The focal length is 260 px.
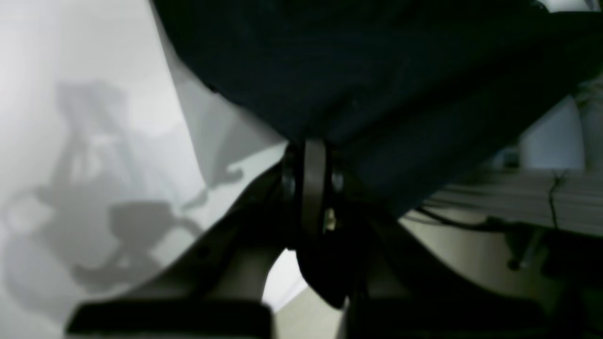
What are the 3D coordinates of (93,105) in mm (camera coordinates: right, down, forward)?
(-175, -55, 208)

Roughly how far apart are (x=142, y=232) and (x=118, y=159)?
7.0 centimetres

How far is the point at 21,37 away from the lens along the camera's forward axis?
18.7 cm

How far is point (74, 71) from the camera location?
0.658ft

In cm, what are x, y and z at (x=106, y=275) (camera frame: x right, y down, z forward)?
(-18.2, 9.4, 22.9)

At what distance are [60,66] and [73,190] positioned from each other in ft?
0.327

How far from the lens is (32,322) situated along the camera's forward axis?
21.5 cm

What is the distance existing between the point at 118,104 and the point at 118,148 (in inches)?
1.47

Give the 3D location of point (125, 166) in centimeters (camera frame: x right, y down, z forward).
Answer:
(-15.9, -0.5, 22.3)

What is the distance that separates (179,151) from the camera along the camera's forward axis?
23.7 cm

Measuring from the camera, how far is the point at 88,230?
0.220 metres

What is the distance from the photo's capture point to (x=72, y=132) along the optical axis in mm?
206

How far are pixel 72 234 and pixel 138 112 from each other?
0.388 ft

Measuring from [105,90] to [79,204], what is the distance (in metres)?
0.099

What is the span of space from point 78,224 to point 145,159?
0.077 metres

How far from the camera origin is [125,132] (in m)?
0.219

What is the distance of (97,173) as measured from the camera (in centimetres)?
21.6

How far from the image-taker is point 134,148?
22.3cm
